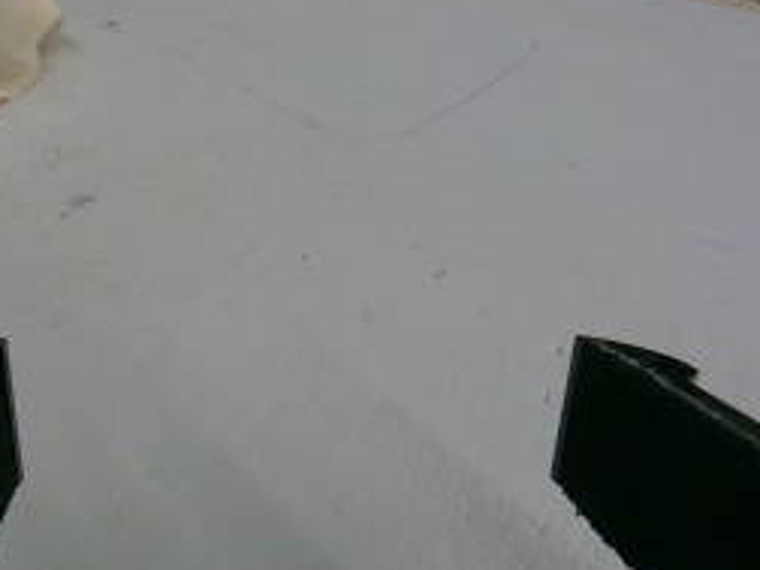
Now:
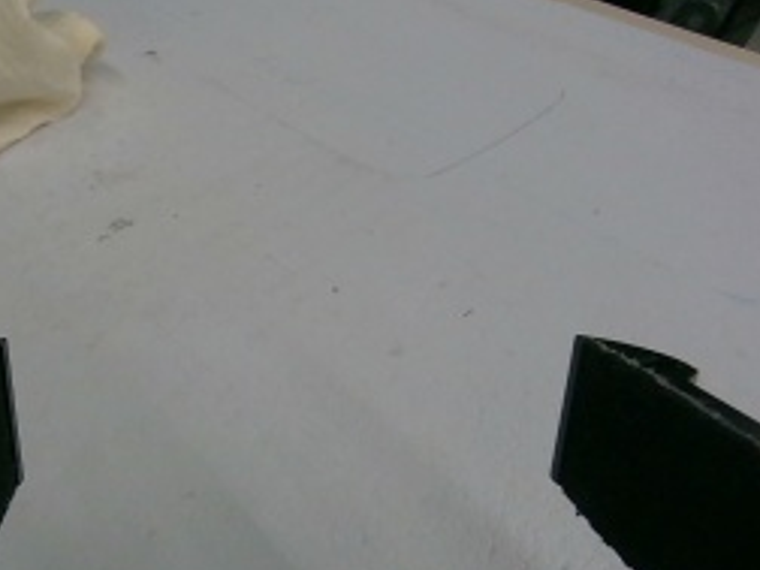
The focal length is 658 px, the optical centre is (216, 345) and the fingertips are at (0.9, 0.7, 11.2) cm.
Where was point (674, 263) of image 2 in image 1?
[652, 214]
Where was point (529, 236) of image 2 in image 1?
[503, 193]
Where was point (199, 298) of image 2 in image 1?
[163, 273]
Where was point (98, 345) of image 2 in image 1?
[60, 325]
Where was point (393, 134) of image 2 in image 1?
[361, 95]
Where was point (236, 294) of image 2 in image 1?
[202, 266]
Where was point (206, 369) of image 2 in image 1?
[171, 344]
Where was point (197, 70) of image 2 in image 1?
[158, 40]
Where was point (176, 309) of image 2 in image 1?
[140, 284]
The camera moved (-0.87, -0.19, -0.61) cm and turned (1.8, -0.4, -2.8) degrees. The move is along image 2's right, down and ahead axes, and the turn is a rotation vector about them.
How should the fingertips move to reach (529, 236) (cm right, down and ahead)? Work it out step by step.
Same point in image 1: (503, 193)
Lens distortion: small
Corrected for the turn = (503, 193) rotated by (-1.8, 0.4, 2.8) degrees = (513, 228)
Parallax in x = 513 - 529 = -16 px
Pixels from centre = 513 - 216 = 297 px
Depth = (focal length * move right - pixels from centre * move ahead) / parallax = (658 * (-0.87) - 297 * (-0.61)) / (-16) = (-572.46 - (-181.17)) / (-16) = -391.29 / (-16) = 24.5 cm
Right of the camera = (x - centre x) * depth / focal length = (529 - 216) * 24.5 / 658 = 11.7 cm
Down from the camera = (y - centre y) * depth / focal length = (236 - 345) * 24.5 / 658 = -4.1 cm
From the fingertips = (right, down, depth) - fingertips = (11.7, -4.1, 24.5) - (0.9, 0.7, 11.2) = (10.8, -4.8, 13.3) cm
Between the fingers? no
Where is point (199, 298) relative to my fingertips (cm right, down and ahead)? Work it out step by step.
Same point in image 1: (163, 273)
Lens distortion: small
Corrected for the turn = (163, 273) rotated by (-1.8, 0.4, 2.8) degrees = (171, 291)
Parallax in x = 171 - 199 = -28 px
Pixels from centre = 171 - 216 = -45 px
Depth = (focal length * move right - pixels from centre * move ahead) / parallax = (658 * (-0.87) - (-45) * (-0.61)) / (-28) = (-572.46 - 27.45) / (-28) = -599.91 / (-28) = 21.4 cm
Right of the camera = (x - centre x) * depth / focal length = (199 - 216) * 21.4 / 658 = -0.6 cm
Down from the camera = (y - centre y) * depth / focal length = (298 - 345) * 21.4 / 658 = -1.5 cm
From the fingertips = (right, down, depth) - fingertips = (-0.6, -1.5, 21.4) - (0.9, 0.7, 11.2) = (-1.5, -2.2, 10.2) cm
Between the fingers? no
